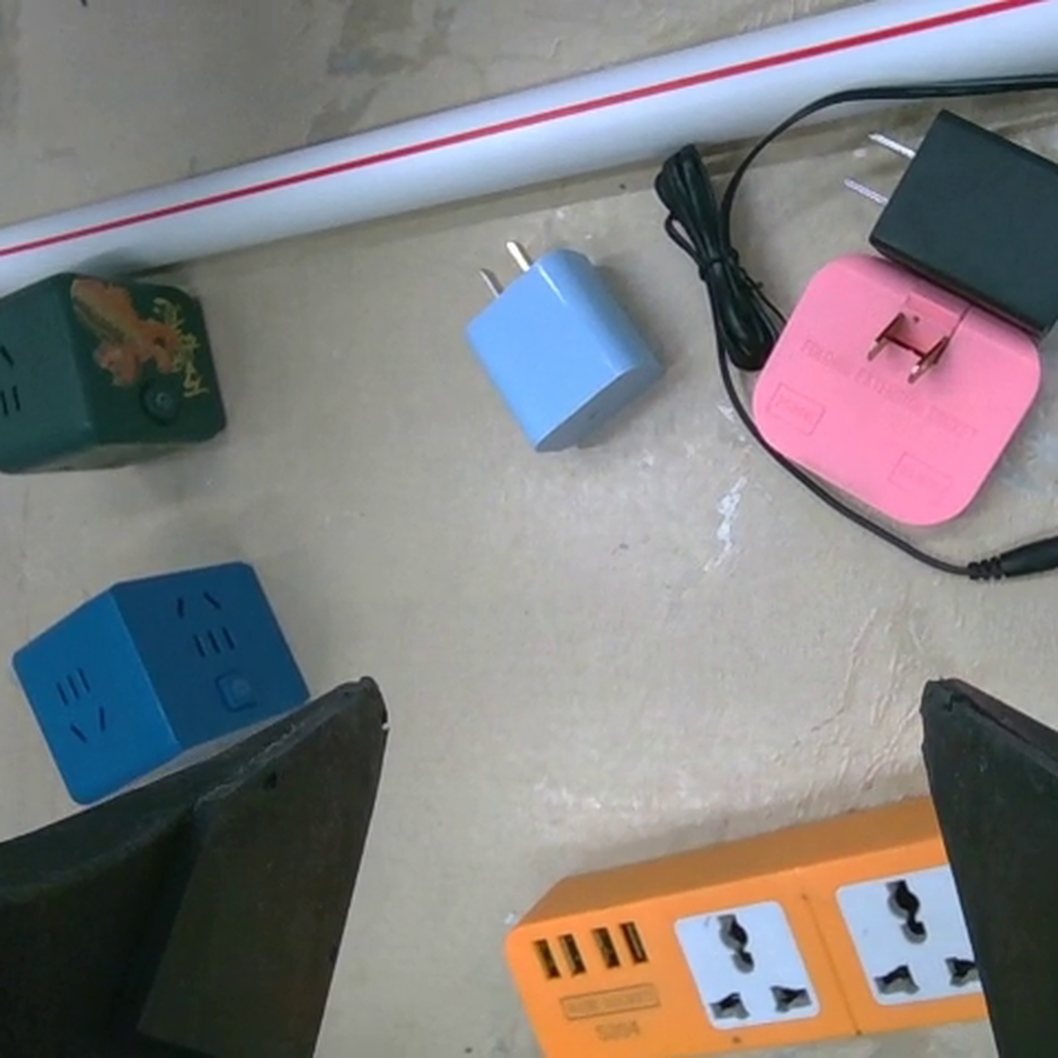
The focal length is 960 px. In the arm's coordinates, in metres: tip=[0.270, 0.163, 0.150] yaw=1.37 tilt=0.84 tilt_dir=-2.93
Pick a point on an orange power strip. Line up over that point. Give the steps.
Orange power strip: at (774, 937)
Where the gripper would land: (851, 609)
Error right in the image ≈ -0.014 m
Error up in the image ≈ -0.088 m
Image right, in the arm's axes = (cos(yaw), sin(yaw)) = (cos(1.37), sin(1.37)) = (0.199, 0.980)
Image up, in the arm's axes = (-sin(yaw), cos(yaw)) = (-0.980, 0.199)
Move = error right × image right + error up × image up = -0.014 × (0.199, 0.980) + (-0.088) × (-0.980, 0.199) = (0.083, -0.031) m
Target = tip + move = (0.270, 0.163) + (0.083, -0.031) = (0.353, 0.132) m
Length of the move = √(0.083² + (-0.031)²) = 0.089 m
Lined up before the move (within 0.02 m)? 0.089 ≥ 0.02, so no
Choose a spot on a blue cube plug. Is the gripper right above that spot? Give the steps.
Blue cube plug: at (157, 671)
Where the gripper would land: (851, 609)
Error right in the image ≈ -0.207 m
Error up in the image ≈ -0.025 m
Image right, in the arm's axes = (cos(yaw), sin(yaw)) = (cos(1.37), sin(1.37)) = (0.199, 0.980)
Image up, in the arm's axes = (-sin(yaw), cos(yaw)) = (-0.980, 0.199)
Move = error right × image right + error up × image up = -0.207 × (0.199, 0.980) + (-0.025) × (-0.980, 0.199) = (-0.017, -0.208) m
Target = tip + move = (0.270, 0.163) + (-0.017, -0.208) = (0.253, -0.045) m
Length of the move = √((-0.017)² + (-0.208)²) = 0.209 m
Lined up (within 0.02 m)? 0.209 ≥ 0.02, so no
